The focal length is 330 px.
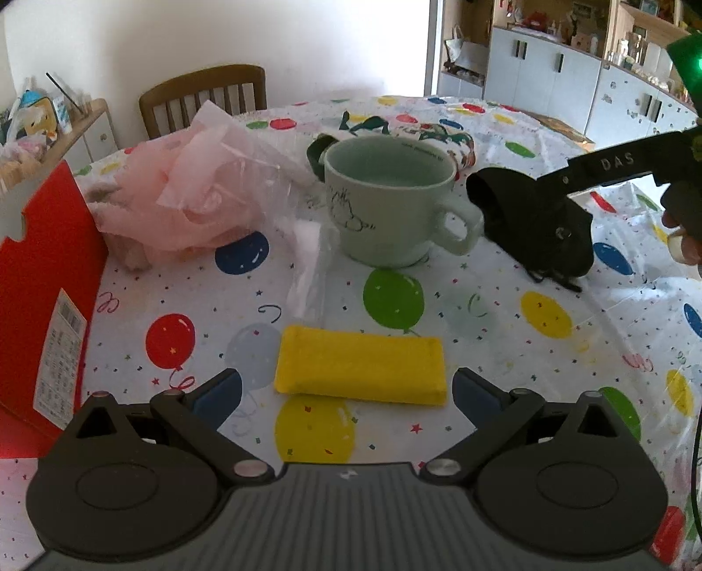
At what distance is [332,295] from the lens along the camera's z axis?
0.707 ft

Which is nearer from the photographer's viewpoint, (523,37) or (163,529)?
(163,529)

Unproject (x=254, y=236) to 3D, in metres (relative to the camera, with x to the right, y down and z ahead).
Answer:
(-0.077, -0.045, 0.261)

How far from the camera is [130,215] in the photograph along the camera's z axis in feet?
0.61

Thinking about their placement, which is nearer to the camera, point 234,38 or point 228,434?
point 228,434

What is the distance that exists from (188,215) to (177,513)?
0.620ft

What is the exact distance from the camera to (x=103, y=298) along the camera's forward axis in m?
0.22

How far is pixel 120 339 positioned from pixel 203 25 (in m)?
1.10

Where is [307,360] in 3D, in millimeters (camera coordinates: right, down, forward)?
(-22, 36, 170)

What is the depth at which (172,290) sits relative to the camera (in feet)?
0.73

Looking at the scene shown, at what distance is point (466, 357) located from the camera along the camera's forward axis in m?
0.18

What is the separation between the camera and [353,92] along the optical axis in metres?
1.13

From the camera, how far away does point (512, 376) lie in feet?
0.56

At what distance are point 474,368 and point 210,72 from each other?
1.12 m

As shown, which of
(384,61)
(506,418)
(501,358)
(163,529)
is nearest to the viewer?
(163,529)

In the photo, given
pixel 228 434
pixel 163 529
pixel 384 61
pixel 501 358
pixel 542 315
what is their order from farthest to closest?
pixel 384 61
pixel 542 315
pixel 501 358
pixel 228 434
pixel 163 529

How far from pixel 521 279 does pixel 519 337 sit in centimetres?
5.5

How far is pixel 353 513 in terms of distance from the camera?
45 millimetres

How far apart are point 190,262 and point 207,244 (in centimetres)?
3.1

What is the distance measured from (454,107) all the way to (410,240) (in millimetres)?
467

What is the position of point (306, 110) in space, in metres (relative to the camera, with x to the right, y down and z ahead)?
(-0.069, -0.301, 0.486)

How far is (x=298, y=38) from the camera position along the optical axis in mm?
902

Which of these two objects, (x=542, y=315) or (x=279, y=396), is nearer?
(x=279, y=396)
